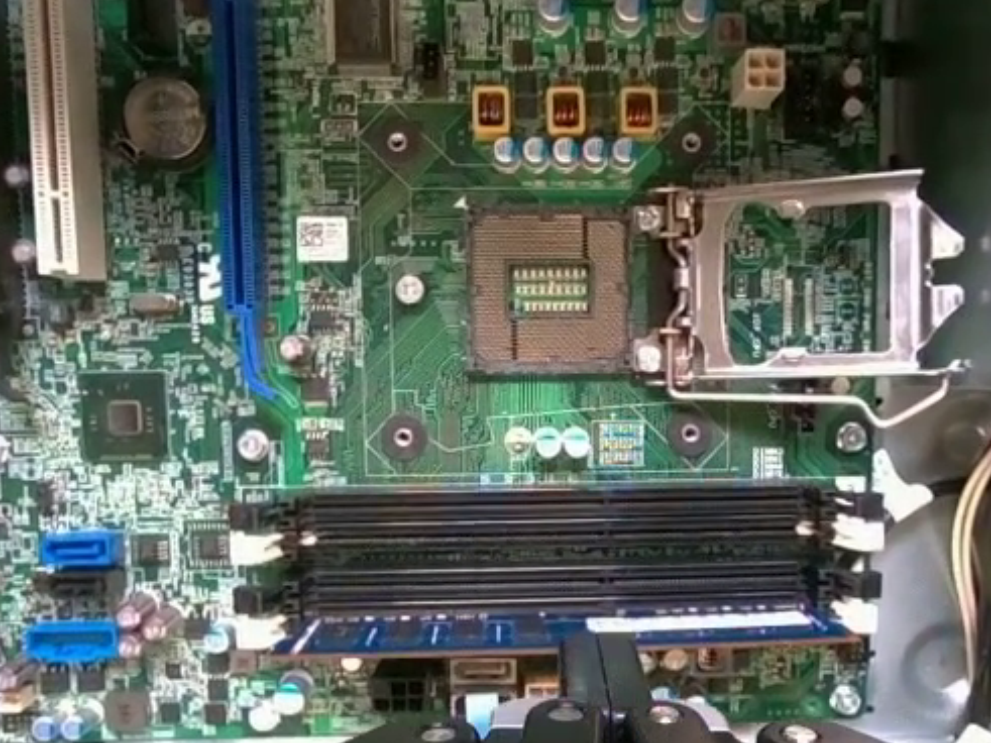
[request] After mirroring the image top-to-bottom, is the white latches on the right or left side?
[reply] right
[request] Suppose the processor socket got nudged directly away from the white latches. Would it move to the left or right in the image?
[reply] left
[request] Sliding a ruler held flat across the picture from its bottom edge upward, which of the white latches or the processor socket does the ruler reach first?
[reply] the white latches
